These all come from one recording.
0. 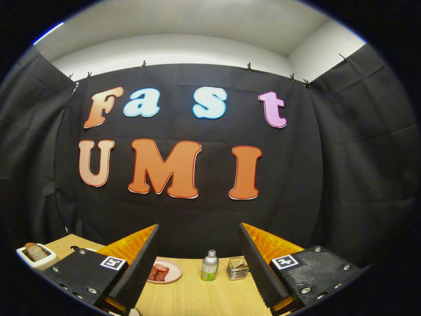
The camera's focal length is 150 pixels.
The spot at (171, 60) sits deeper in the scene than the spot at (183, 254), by 41.3 cm.
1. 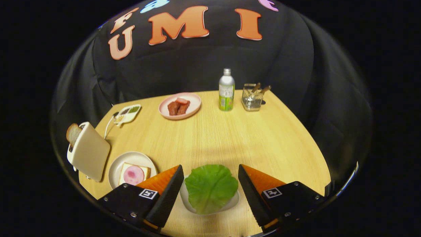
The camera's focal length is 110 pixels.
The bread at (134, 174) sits 21.6 cm from the camera.
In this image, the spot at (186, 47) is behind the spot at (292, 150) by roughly 23.3 cm.
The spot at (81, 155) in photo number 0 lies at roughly 73.4 cm from the camera.
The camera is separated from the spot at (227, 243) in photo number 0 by 68.5 cm.
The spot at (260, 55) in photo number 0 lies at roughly 128.9 cm from the camera.
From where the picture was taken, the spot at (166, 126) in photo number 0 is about 79.9 cm away.
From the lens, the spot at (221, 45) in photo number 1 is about 49.6 cm away.
